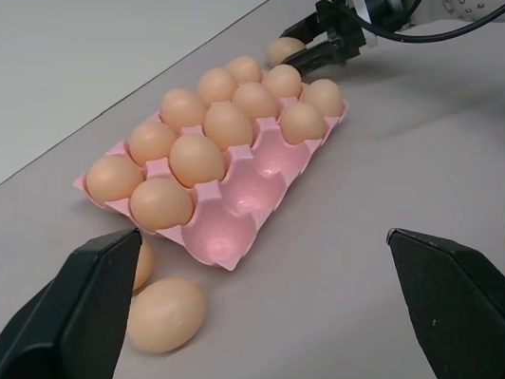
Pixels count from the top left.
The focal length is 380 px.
breadth of the egg seen at 167,314: 1.9 in
